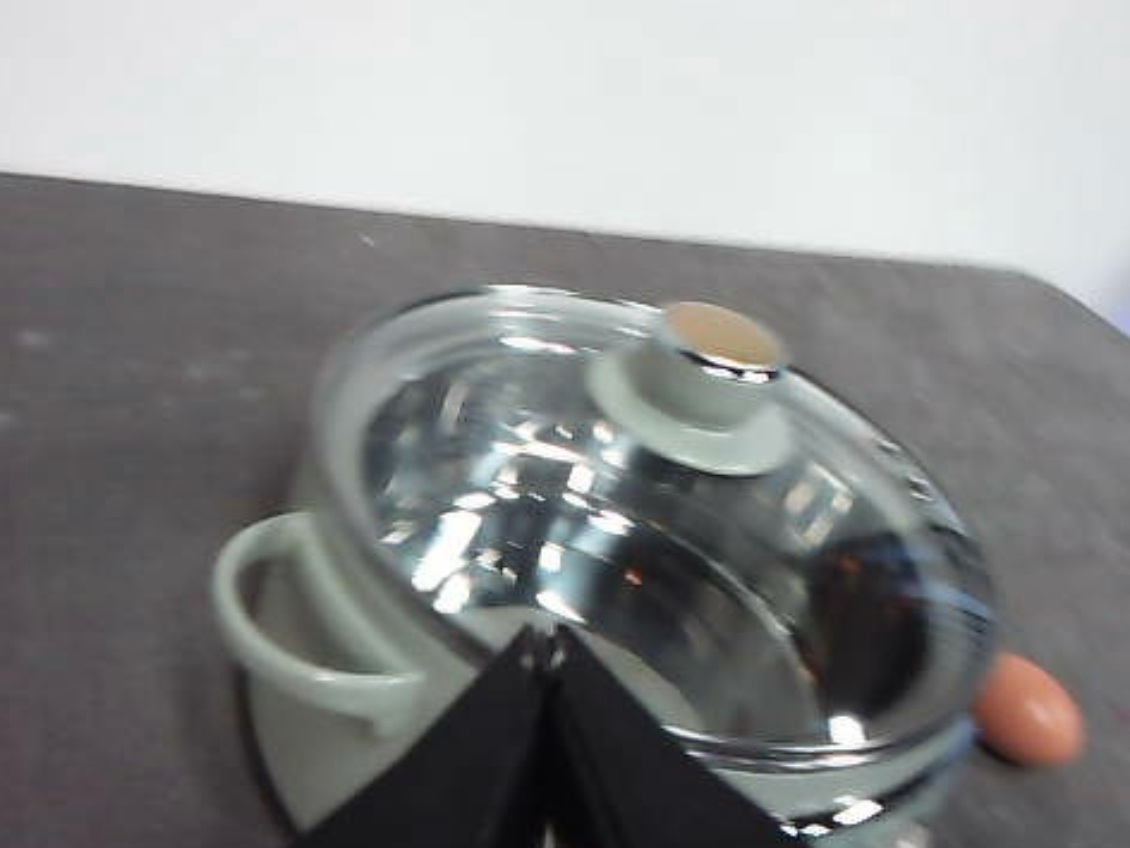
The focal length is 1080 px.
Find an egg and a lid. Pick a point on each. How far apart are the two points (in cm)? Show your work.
Egg: at (1030, 717), depth ≈ 49.5 cm
Lid: at (530, 499), depth ≈ 45.4 cm
Gap in the image plane ≈ 24.8 cm
Depth gap = 49.5 − 45.4 = 4.1 cm
Total distance = √(gap in the image plane² + depth gap²) = √(24.8² + 4.1²) = 25.1 cm
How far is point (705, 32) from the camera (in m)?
0.825
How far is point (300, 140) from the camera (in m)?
0.759
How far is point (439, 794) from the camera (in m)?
0.089
